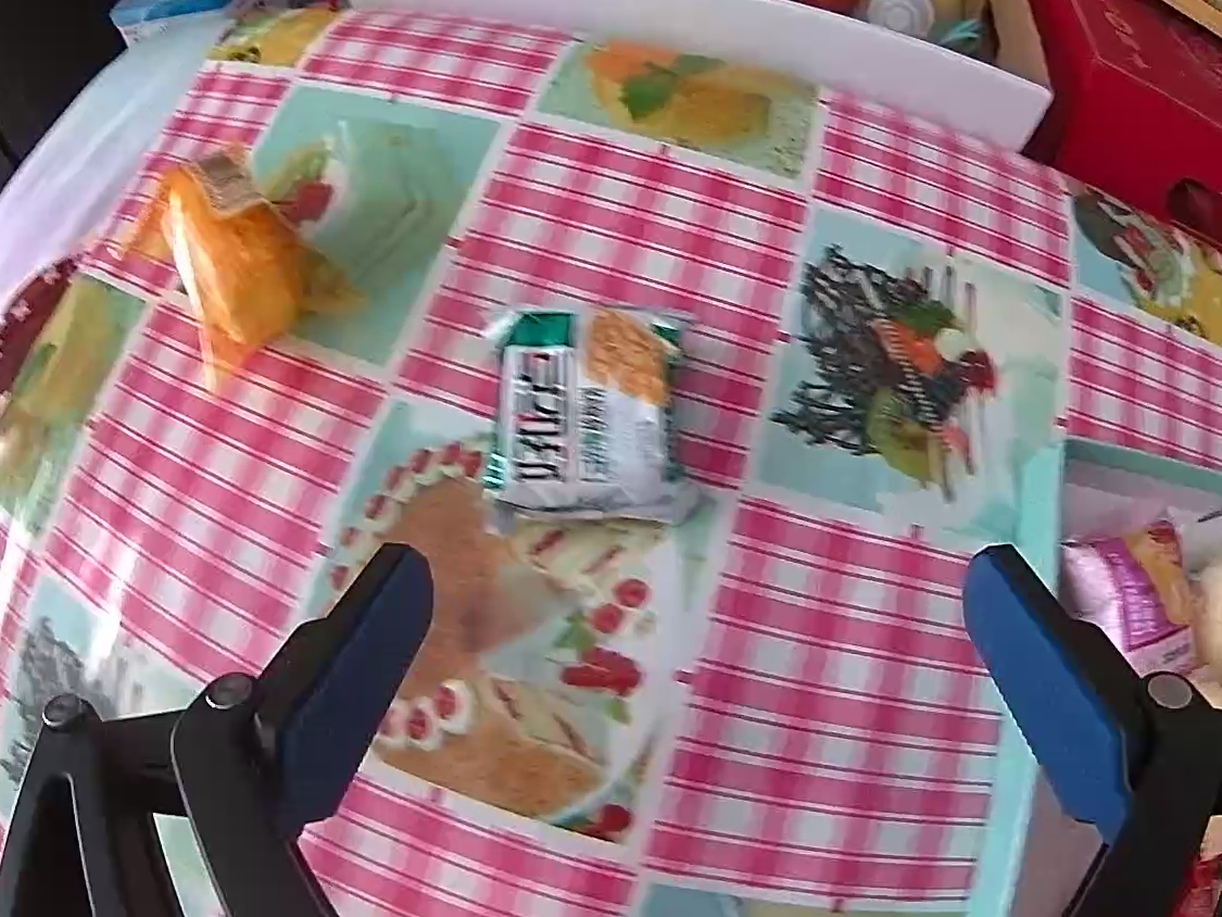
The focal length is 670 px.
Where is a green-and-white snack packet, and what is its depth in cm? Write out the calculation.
Position in the image: (587, 416)
Edge pixels: (589, 519), (593, 310)
Apparent size = √((593 - 589)² + (519 - 310)²) = 209 px
Real size ≈ 6.4 cm
Depth = focal length · real size / apparent size = 670 · 6.4 / 209 = 20.5 cm
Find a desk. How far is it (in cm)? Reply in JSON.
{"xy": [805, 704], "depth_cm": 18.3}
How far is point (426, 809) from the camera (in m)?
0.152
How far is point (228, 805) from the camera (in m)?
0.045
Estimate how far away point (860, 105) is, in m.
0.295
